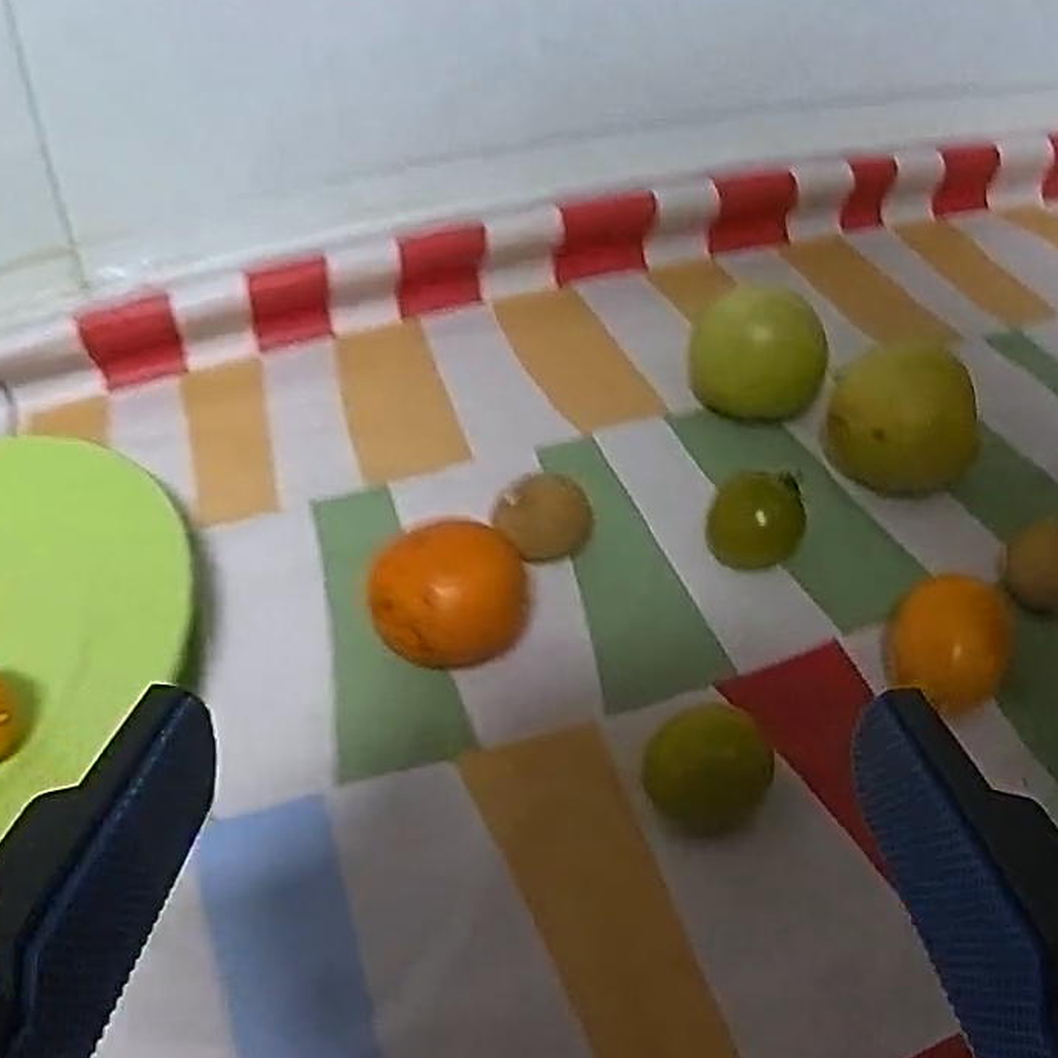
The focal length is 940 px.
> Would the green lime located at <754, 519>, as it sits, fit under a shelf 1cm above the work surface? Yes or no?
no
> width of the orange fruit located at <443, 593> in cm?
4.1
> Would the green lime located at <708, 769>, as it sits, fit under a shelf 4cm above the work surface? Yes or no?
yes
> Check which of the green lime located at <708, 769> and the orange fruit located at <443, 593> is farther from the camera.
orange fruit
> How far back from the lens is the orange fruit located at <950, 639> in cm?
21.0
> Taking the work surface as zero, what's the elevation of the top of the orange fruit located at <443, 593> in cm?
3.3
